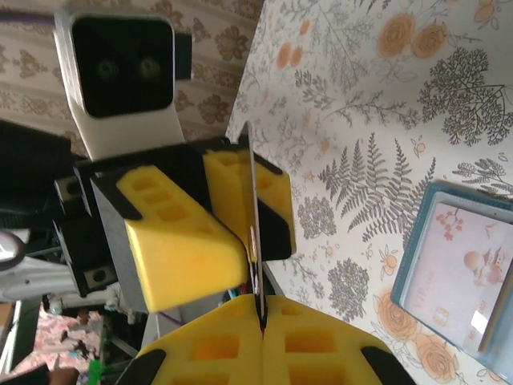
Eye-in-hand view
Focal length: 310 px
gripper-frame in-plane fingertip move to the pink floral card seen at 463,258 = 5.3 inches to the right and 2.2 inches down
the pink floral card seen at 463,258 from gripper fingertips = 6.9 inches
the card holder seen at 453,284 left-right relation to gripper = right
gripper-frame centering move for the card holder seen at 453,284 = 5.2 inches to the right and 2.9 inches down
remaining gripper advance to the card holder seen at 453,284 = 3.7 inches
